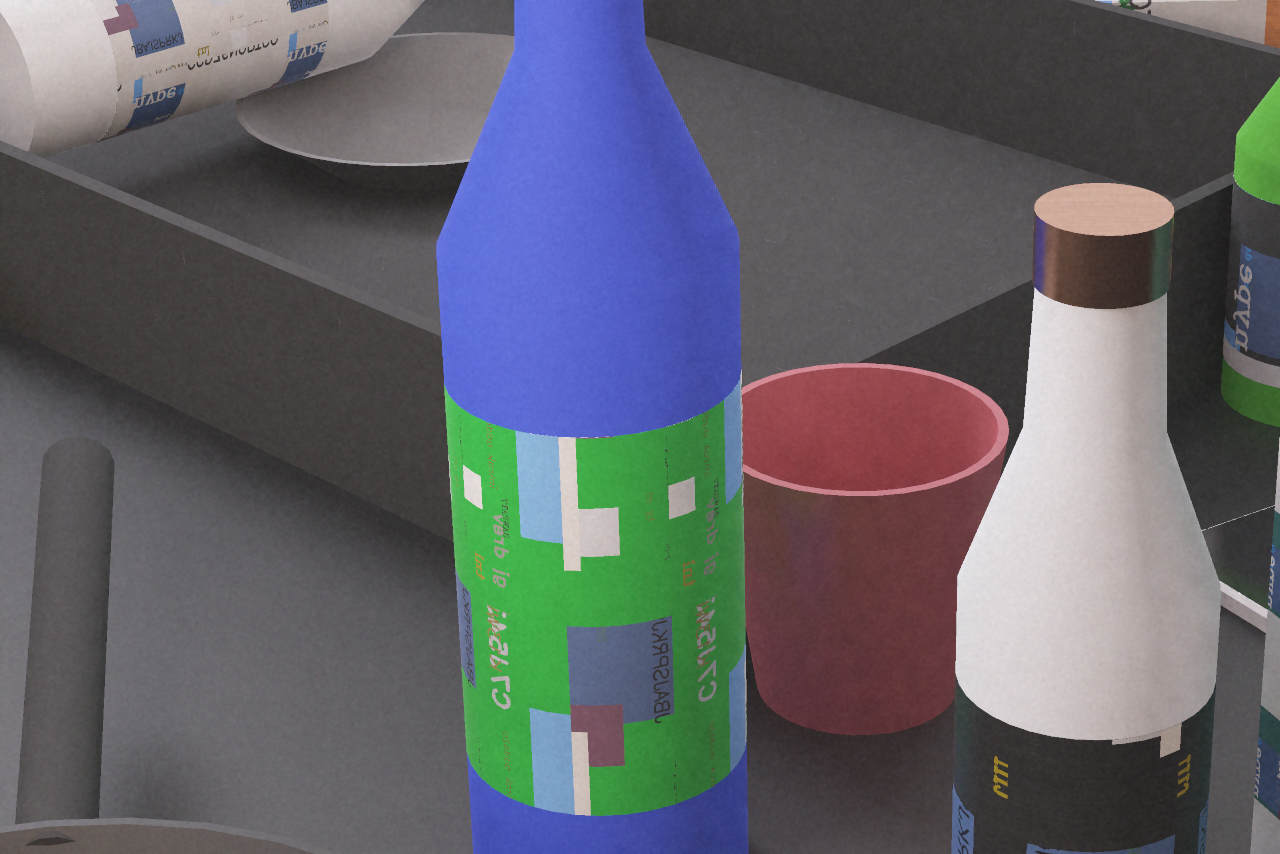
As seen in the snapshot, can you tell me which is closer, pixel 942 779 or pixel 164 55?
pixel 942 779

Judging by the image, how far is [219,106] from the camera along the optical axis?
1.402m

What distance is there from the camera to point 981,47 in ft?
4.340

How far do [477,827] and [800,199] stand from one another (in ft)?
1.635

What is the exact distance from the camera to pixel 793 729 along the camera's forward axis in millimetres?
922

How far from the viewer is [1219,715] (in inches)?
36.32

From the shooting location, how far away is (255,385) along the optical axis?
1.087 metres

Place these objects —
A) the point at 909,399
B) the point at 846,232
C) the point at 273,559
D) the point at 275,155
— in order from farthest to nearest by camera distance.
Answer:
the point at 275,155 → the point at 846,232 → the point at 273,559 → the point at 909,399

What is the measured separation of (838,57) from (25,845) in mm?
688

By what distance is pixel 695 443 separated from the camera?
775mm

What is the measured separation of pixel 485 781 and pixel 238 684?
15.2cm

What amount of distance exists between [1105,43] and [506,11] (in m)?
0.350

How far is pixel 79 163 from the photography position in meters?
1.344

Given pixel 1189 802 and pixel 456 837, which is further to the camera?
pixel 456 837

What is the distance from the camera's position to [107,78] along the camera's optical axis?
1.250 metres

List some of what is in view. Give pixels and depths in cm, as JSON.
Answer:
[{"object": "cup", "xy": [861, 555], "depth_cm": 88.0}]

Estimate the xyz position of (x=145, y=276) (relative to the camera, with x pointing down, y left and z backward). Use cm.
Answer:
(-5.4, 17.7, -111.5)

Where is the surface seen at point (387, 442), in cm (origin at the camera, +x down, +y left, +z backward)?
(0.5, 8.4, -104.1)
